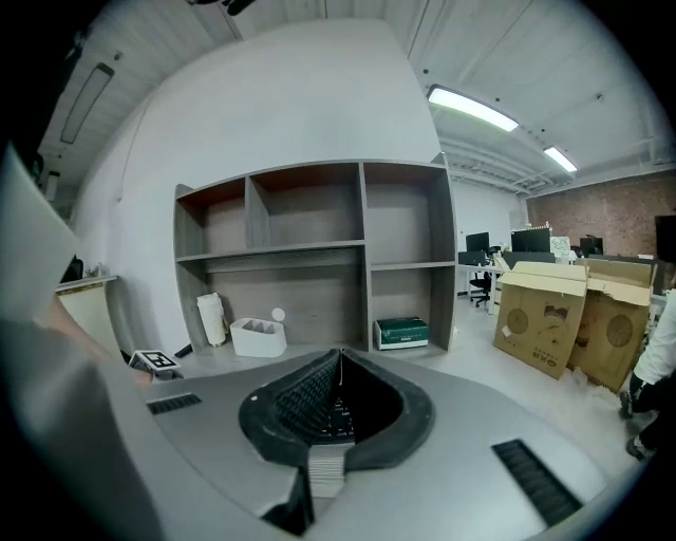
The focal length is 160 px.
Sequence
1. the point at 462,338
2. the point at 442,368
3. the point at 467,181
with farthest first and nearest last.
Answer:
the point at 467,181
the point at 462,338
the point at 442,368

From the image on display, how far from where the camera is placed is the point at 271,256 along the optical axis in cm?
51.2

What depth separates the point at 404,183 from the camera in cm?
47.4

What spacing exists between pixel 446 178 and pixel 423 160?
182 mm

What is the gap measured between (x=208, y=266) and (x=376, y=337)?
679 millimetres

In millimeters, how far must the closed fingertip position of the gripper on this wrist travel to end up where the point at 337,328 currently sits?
461

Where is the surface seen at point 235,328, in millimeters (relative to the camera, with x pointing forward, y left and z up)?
(449, 343, -189)

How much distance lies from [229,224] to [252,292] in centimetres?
26.6

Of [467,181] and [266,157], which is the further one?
[467,181]

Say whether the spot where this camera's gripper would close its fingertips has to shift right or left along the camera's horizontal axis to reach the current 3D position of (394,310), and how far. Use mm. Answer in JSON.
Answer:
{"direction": "right", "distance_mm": 197}

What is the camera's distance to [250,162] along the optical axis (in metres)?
0.490

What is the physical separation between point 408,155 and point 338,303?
592mm

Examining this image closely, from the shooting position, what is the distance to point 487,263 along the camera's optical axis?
2227mm

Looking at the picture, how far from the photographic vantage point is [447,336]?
42.1 centimetres

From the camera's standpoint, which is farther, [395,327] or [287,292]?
[287,292]

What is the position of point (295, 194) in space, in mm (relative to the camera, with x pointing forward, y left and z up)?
(496, 151, 253)

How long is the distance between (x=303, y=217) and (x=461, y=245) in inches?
154.95

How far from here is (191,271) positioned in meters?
0.458

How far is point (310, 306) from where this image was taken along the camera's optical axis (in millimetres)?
536

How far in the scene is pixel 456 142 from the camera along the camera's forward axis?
1.924 meters

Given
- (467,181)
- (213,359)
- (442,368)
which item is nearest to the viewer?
(442,368)

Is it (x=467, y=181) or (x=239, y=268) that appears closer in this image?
(x=239, y=268)

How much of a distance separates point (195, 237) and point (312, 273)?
0.472 metres

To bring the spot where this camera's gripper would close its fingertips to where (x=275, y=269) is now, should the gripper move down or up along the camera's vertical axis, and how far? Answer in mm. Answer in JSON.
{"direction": "up", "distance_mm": 54}

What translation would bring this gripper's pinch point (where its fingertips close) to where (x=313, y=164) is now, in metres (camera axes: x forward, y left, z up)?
(0.258, 0.063, 0.326)

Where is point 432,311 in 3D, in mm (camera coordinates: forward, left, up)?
(511, -327, -145)

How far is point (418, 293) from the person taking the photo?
525mm
